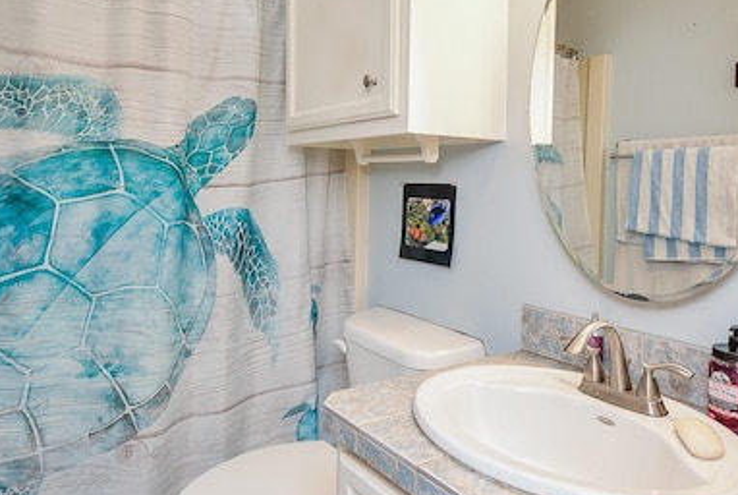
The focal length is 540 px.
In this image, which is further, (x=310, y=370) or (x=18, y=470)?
(x=310, y=370)

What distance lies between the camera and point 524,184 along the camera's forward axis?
1.27 m

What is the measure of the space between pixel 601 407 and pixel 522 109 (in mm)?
709

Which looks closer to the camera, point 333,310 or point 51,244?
point 51,244

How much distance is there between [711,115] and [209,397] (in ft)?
5.00

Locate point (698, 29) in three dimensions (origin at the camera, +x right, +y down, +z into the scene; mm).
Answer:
(605, -398, 910)

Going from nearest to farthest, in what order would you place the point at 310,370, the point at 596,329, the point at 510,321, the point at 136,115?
the point at 596,329, the point at 510,321, the point at 136,115, the point at 310,370

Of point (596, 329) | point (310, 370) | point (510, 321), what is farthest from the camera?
point (310, 370)

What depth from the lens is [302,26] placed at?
5.06 ft

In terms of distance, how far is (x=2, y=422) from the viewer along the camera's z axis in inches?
58.6

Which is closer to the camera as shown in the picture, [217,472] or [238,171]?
[217,472]

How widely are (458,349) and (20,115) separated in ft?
4.20

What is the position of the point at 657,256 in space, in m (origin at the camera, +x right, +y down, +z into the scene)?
(0.56, 0.02, 0.99)

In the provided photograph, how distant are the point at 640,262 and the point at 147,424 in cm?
139

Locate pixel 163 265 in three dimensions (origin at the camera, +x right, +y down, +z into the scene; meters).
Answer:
(-0.58, 0.05, 1.61)

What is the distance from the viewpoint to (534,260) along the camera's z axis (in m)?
1.25

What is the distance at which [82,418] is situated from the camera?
1556 mm

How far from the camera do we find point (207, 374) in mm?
1703

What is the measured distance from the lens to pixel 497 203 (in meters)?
1.35

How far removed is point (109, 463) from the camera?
159 cm

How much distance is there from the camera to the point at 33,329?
1.50 metres

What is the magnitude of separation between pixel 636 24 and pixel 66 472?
178cm

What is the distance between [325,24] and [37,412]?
127cm
